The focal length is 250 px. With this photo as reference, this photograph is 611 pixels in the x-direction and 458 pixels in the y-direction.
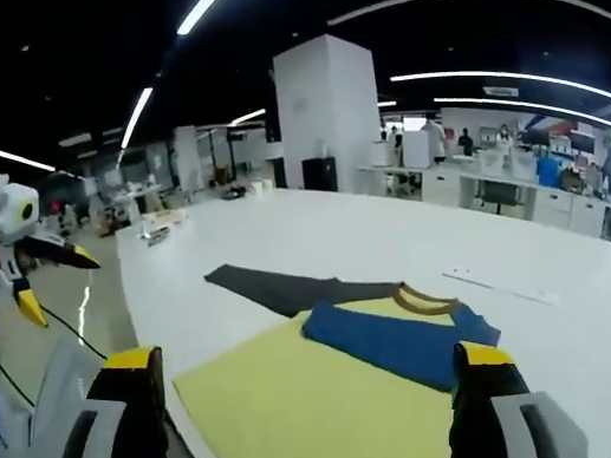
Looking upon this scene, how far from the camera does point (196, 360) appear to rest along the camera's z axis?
336 millimetres

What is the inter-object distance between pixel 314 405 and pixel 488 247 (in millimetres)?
639

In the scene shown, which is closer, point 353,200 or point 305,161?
point 353,200

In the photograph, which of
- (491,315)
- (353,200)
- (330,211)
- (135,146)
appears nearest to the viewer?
(491,315)

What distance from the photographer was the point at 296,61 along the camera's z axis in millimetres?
2814

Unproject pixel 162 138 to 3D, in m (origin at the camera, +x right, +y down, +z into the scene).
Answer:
(-3.766, -2.430, 5.537)

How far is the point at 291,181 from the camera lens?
3585 mm

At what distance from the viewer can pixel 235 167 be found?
6.062 meters

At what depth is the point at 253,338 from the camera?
1.274 feet

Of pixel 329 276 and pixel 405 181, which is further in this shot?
pixel 405 181

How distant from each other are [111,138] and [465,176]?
7191 mm

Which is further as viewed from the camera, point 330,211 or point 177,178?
point 177,178

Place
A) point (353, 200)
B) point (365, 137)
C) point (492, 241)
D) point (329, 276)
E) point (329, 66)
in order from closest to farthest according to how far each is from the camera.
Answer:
point (329, 276) < point (492, 241) < point (353, 200) < point (329, 66) < point (365, 137)

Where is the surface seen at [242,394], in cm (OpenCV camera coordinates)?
(-8.4, 21.9, 27.2)

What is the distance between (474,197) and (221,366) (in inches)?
123.63

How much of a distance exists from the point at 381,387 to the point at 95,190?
274.12 inches

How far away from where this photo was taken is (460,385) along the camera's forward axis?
70 millimetres

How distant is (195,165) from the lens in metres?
6.053

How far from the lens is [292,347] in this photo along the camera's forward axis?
0.358m

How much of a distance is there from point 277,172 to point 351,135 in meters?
1.440

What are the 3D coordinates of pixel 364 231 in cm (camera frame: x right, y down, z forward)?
(19.5, 0.9, 81.1)

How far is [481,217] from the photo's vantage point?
815mm

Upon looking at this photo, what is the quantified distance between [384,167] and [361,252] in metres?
2.158
